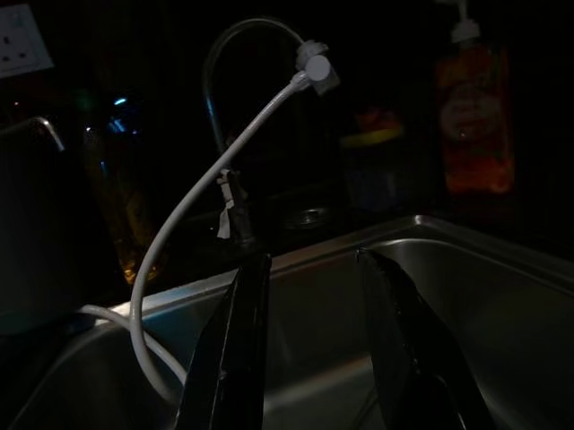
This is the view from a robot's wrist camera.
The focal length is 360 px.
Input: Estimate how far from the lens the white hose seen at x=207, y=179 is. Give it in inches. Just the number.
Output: 17.6
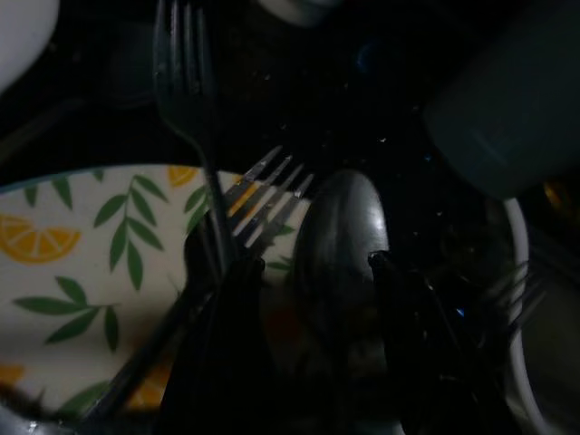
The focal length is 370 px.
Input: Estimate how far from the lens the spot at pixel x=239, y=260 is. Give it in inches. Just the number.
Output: 4.1
